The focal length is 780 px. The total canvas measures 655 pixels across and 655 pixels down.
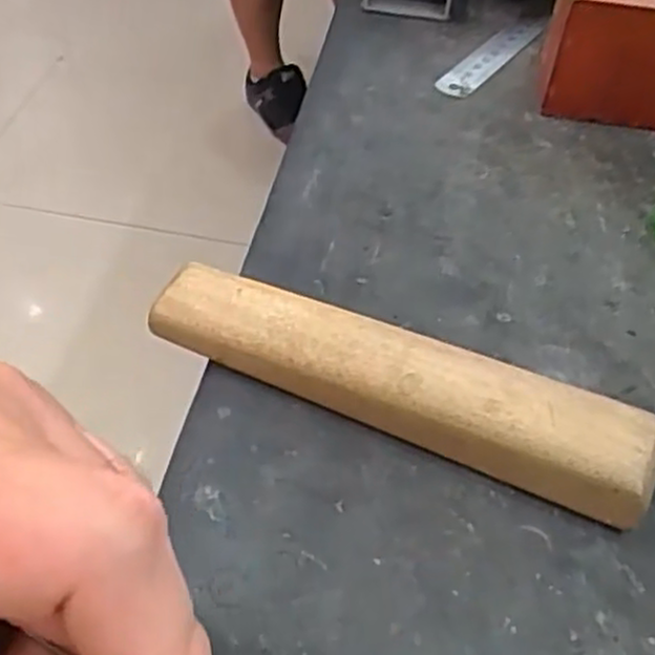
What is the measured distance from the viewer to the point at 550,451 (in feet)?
0.78

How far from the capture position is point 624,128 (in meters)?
0.40

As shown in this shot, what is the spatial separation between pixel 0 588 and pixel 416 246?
0.813 ft

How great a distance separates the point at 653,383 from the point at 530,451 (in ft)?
0.26

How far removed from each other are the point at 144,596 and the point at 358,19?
41.9cm

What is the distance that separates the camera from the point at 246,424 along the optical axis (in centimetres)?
27.1

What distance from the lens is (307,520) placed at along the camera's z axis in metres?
0.25

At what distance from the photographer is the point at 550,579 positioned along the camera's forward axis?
23.6 cm

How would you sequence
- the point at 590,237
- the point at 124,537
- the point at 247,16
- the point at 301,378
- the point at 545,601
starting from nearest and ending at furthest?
the point at 124,537, the point at 545,601, the point at 301,378, the point at 590,237, the point at 247,16

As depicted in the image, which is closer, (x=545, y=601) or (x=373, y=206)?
(x=545, y=601)

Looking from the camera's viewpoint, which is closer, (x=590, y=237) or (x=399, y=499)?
(x=399, y=499)

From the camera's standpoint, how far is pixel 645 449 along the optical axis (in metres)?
0.23

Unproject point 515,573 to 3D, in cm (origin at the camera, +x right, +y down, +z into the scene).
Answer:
(5.8, 7.6, 23.7)

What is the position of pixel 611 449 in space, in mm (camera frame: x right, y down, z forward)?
(86, 37, 234)

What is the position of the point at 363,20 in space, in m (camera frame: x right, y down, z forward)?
(0.021, -0.180, 0.472)

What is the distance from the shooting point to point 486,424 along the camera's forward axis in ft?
0.80

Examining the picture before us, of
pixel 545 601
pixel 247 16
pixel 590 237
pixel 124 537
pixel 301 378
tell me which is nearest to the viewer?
pixel 124 537

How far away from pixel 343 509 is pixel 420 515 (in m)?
0.03

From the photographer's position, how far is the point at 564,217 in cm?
35.5

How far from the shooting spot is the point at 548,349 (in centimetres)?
30.1

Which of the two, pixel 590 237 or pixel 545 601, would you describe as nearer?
pixel 545 601

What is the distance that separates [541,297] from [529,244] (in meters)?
0.03

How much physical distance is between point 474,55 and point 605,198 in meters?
0.13
